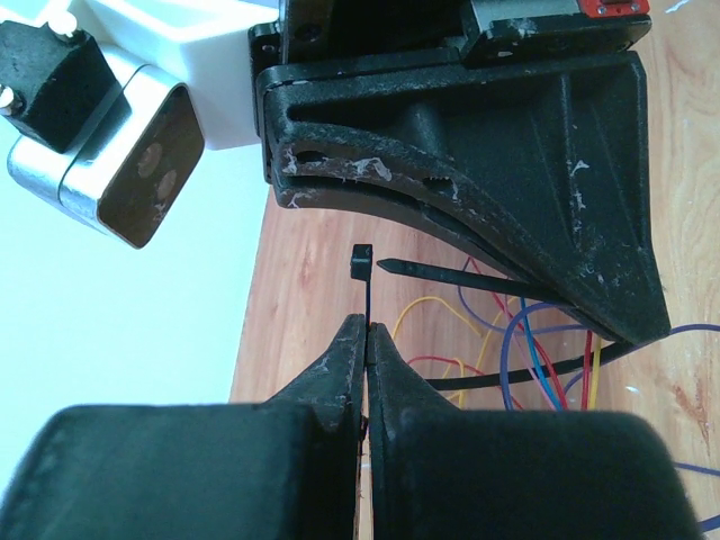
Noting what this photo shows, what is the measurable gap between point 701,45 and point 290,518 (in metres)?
0.294

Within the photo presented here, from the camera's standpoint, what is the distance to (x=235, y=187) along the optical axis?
65.7cm

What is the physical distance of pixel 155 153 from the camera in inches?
4.31

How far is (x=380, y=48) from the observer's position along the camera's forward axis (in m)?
0.115

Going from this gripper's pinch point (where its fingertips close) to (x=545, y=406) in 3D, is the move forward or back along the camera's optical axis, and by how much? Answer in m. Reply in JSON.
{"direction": "forward", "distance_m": 0.085}

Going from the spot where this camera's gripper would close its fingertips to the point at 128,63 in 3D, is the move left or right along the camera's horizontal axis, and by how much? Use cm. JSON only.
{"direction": "left", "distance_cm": 5.6}

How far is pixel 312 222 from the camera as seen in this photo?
51.9 centimetres

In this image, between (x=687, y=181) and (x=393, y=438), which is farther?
(x=687, y=181)

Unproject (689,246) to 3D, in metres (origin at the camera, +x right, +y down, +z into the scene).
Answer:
(0.150, -0.013, 0.202)

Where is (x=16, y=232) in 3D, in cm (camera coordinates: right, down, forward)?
(-38.9, -4.6, 48.1)

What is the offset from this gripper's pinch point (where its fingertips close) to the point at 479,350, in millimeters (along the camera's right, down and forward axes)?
(72, 30, 129)

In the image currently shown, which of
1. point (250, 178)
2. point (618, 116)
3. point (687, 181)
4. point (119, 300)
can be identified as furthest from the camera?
point (250, 178)

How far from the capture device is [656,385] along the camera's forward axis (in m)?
0.197

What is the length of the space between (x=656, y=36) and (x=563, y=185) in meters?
0.199

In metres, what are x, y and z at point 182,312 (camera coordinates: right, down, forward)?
(-0.240, 0.050, 0.571)

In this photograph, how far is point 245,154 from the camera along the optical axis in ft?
2.233

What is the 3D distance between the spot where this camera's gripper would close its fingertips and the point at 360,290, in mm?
252

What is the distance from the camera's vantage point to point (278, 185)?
4.80 inches

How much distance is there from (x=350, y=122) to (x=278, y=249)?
48.0 centimetres

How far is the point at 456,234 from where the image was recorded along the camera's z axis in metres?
0.128

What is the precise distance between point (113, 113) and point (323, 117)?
49 millimetres

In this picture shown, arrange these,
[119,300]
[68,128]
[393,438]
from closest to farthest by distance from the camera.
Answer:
[393,438] → [68,128] → [119,300]

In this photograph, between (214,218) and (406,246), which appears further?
(214,218)

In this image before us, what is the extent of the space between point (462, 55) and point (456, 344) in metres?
0.218

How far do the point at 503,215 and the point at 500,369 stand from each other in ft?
0.549

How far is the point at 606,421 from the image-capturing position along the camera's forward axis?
0.033 m

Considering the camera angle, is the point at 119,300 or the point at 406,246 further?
the point at 119,300
